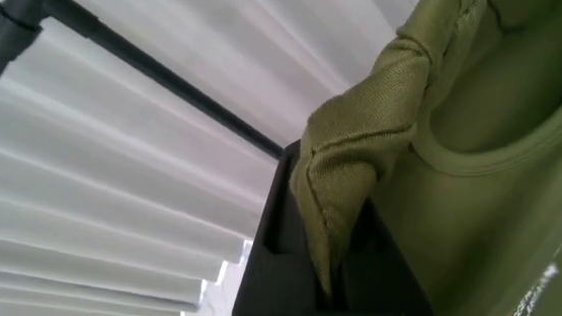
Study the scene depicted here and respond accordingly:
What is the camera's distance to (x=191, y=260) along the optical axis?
156.9 cm

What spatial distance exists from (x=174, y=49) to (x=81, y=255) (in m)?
0.929

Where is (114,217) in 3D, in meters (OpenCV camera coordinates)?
(-0.644, 0.231, 1.270)

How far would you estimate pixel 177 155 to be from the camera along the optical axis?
1.226m

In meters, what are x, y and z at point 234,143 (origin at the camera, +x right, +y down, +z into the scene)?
(-0.172, -0.054, 1.225)

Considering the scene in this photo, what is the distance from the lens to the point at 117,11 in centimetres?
87.8

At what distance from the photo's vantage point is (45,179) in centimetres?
109.1

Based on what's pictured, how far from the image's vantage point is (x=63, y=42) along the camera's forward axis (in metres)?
0.884

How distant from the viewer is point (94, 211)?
1.225 meters

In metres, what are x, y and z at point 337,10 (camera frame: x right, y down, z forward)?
(0.184, -0.477, 1.061)

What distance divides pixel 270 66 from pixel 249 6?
0.684 ft

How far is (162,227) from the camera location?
4.538 feet

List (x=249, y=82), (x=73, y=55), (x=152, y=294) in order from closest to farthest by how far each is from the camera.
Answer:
(x=73, y=55) → (x=249, y=82) → (x=152, y=294)

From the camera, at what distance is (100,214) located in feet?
4.067

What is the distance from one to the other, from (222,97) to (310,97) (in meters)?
0.334

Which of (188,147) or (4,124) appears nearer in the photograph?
(4,124)

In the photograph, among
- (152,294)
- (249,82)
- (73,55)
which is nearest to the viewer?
(73,55)

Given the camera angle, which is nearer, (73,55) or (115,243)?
(73,55)

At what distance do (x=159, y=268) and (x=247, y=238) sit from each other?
0.428 m

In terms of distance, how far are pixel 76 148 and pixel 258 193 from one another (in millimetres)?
725

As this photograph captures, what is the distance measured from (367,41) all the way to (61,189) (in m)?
1.189

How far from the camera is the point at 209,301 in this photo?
1.650 m

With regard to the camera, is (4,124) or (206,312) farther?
(206,312)
